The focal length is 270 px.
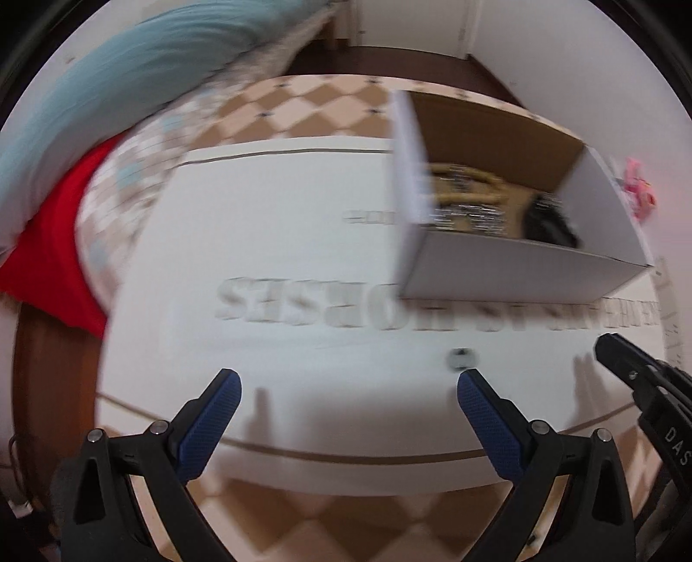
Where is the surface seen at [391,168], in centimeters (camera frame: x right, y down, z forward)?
(3.5, -10.2, 19.7)

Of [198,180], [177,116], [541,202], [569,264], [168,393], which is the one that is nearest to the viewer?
[569,264]

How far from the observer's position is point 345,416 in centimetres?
13.1

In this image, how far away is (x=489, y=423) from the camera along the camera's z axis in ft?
0.254

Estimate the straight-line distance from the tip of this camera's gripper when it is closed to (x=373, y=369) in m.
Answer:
0.018

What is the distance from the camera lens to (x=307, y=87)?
0.856 feet

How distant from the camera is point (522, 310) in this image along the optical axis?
0.151 meters

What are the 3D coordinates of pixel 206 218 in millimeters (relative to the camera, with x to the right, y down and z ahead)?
(-111, -60, 182)

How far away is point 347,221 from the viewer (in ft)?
0.580

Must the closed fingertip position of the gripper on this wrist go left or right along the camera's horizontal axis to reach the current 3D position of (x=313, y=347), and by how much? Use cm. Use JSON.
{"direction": "left", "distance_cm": 1.9}

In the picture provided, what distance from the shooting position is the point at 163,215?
18.7 centimetres

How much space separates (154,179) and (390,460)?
0.320 meters

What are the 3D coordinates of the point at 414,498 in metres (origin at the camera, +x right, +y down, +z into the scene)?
(0.037, 0.113, 0.111)

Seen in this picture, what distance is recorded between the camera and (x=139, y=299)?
15.8cm

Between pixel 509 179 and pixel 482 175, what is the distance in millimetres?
31

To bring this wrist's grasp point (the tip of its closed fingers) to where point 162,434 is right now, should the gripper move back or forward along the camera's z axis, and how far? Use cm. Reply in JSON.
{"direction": "back", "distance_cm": 7.2}

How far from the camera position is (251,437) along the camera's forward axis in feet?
0.413

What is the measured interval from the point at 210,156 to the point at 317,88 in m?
0.163

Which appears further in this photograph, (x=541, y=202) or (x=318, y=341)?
(x=541, y=202)

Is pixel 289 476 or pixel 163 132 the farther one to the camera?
pixel 163 132

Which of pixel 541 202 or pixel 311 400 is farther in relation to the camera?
pixel 541 202

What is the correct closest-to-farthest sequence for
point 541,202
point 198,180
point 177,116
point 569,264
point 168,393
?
point 569,264, point 168,393, point 541,202, point 198,180, point 177,116

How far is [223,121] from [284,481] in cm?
34.7

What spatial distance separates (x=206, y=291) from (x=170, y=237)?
6.9 cm

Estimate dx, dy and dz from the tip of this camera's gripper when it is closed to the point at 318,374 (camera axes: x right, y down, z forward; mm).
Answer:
(-15, 9, 9)

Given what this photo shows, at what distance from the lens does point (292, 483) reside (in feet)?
0.380
